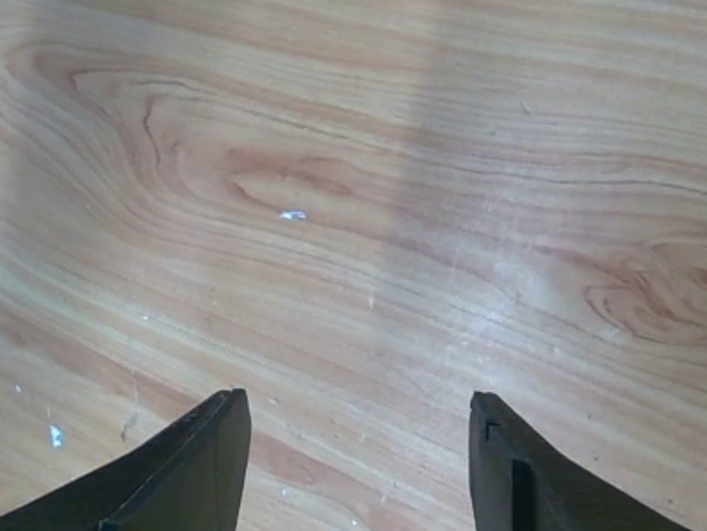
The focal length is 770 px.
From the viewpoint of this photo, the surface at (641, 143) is 20 cm away.
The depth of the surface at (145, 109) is 28 cm.
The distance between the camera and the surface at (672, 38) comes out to 19 cm.
